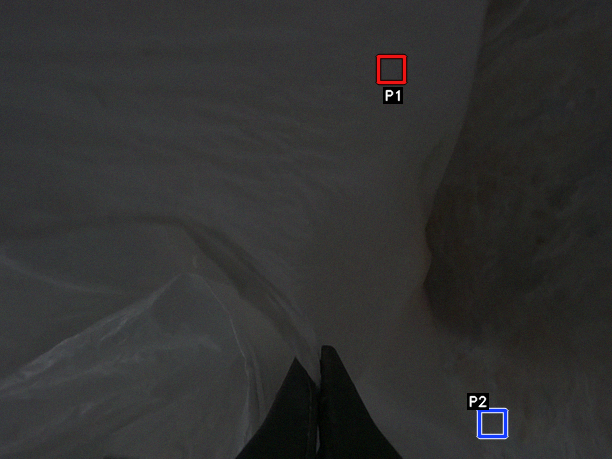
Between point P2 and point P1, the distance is twenty-seven centimetres.
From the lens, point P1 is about thirty centimetres away.
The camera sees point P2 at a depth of twenty-three centimetres.
